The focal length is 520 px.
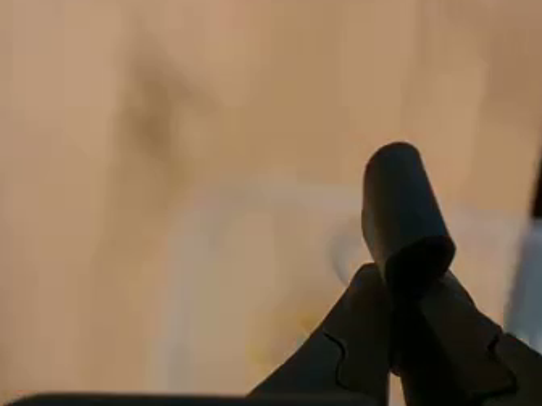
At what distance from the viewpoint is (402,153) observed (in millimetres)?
100

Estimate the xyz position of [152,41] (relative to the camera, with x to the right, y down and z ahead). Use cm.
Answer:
(-5.5, -7.6, 25.0)

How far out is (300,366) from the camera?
6.4cm

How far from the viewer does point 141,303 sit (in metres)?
0.270

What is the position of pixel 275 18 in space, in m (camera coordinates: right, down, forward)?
(0.002, -0.091, 0.256)

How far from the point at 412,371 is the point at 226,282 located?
0.646 ft

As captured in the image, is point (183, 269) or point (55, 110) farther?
point (183, 269)

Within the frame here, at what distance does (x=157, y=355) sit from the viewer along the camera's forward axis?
27.6 centimetres

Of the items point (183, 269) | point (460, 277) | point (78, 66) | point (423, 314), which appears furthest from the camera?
point (460, 277)

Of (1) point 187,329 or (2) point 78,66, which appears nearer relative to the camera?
(2) point 78,66

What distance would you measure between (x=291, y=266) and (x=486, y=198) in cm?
11.8

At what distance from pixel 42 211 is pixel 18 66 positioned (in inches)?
2.62

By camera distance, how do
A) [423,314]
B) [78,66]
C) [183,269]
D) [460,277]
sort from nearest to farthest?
[423,314]
[78,66]
[183,269]
[460,277]

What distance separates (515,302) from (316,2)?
0.207m

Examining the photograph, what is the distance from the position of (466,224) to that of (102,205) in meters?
0.194

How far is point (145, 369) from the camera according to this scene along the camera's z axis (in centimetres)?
27.6

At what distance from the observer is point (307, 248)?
10.89 inches

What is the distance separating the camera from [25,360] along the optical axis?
267mm

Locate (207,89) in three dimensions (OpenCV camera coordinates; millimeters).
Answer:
(-30, -55, 257)

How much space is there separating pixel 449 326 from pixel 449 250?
16mm

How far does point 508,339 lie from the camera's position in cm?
6.8

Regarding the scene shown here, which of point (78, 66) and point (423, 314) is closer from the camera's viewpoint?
point (423, 314)

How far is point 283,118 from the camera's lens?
0.868 ft
